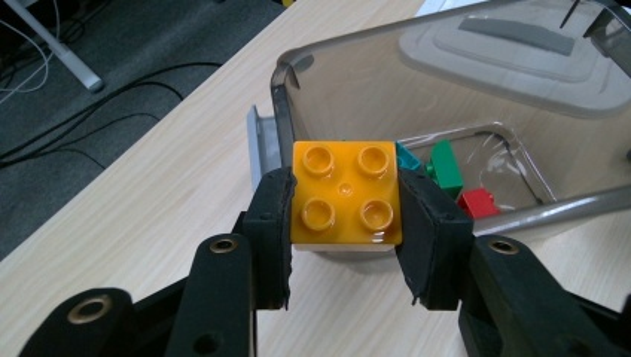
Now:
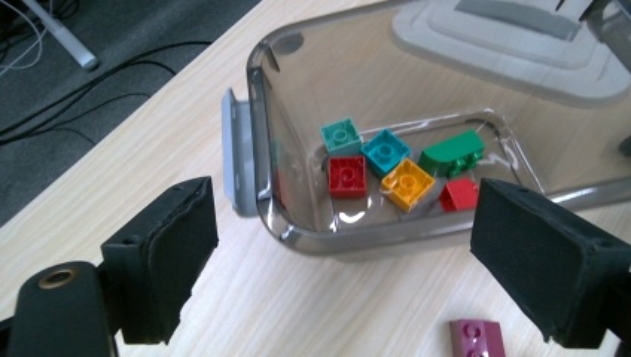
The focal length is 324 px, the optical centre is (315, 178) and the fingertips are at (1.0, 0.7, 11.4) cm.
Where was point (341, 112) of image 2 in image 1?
[354, 126]
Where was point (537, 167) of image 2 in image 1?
[548, 176]
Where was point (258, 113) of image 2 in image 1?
[283, 128]
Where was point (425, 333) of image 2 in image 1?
[449, 341]
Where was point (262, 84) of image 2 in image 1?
[286, 100]
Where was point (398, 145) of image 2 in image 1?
[408, 157]
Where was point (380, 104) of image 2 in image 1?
[391, 119]
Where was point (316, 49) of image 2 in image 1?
[328, 69]
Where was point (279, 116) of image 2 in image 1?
[298, 130]
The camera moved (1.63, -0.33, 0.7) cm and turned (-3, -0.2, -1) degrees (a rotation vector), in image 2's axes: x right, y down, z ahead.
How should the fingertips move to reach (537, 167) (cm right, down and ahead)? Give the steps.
Match in image 1: (548, 176)
Lens distortion: small
Corrected for the turn = (548, 176) rotated by (3, 0.2, 1) degrees = (550, 163)
Parallax in x = 550 - 537 = 13 px
Pixels from centre = 550 - 315 = 235 px
Depth = (focal length * move right - pixels from centre * move ahead) / parallax = (324 * 1.63 - 235 * 0.7) / 13 = (528.12 - 164.5) / 13 = 363.62 / 13 = 28.0 cm
Right of the camera ≈ 19.4 cm
Down from the camera ≈ -1.0 cm
From the fingertips = (right, down, depth) - fingertips = (19.4, -1.0, 28.0) - (1.0, 0.7, 11.4) = (18.4, -1.7, 16.6) cm
Between the fingers? no
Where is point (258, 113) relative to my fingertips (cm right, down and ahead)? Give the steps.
Match in image 1: (283, 128)
Lens distortion: small
Corrected for the turn = (283, 128) rotated by (3, 0.2, 1) degrees = (285, 110)
Parallax in x = 285 - 258 = 27 px
Pixels from centre = 285 - 315 = -30 px
Depth = (focal length * move right - pixels from centre * move ahead) / parallax = (324 * 1.63 - (-30) * 0.7) / 27 = (528.12 - (-21)) / 27 = 549.12 / 27 = 20.3 cm
Right of the camera = (x - centre x) * depth / focal length = (258 - 315) * 20.3 / 324 = -3.6 cm
Down from the camera = (y - centre y) * depth / focal length = (113 - 178) * 20.3 / 324 = -4.1 cm
From the fingertips = (right, down, depth) - fingertips = (-3.6, -4.1, 20.3) - (1.0, 0.7, 11.4) = (-4.6, -4.8, 8.9) cm
Between the fingers? no
